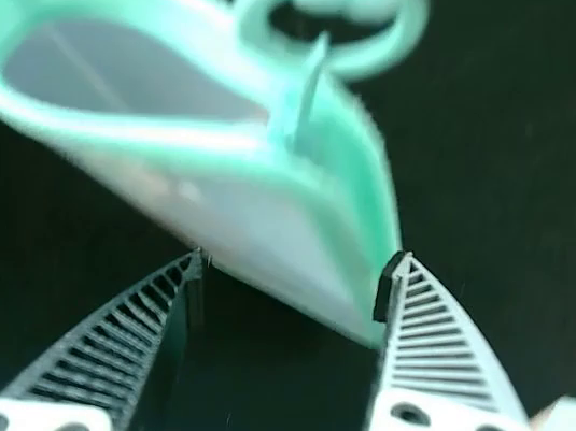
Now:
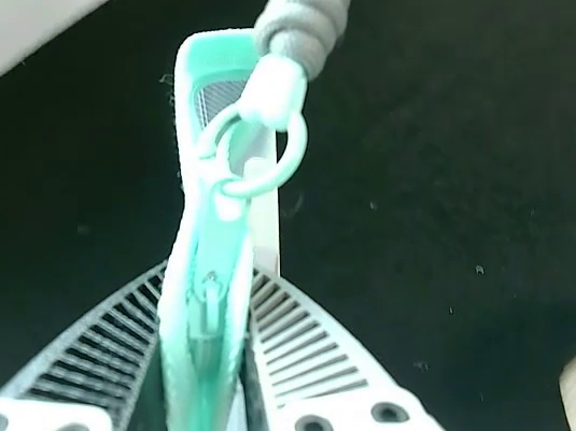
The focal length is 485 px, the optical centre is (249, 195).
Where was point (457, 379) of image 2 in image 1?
out of view
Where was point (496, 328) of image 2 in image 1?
hidden
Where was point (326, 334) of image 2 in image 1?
on the gripper
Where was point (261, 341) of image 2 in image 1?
on the gripper
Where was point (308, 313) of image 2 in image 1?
on the gripper
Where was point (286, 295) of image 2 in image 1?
on the gripper
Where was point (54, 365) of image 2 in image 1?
on the gripper
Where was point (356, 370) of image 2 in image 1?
on the gripper
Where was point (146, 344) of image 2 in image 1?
on the gripper
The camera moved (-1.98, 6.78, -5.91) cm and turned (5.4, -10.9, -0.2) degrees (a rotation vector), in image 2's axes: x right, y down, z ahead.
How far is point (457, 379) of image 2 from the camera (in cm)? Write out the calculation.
Same point in image 1: out of view, so can't triangulate
Depth ≈ 30.2 cm
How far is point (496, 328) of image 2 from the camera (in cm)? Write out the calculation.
Same point in image 1: hidden, so can't triangulate
Depth ≈ 31.0 cm
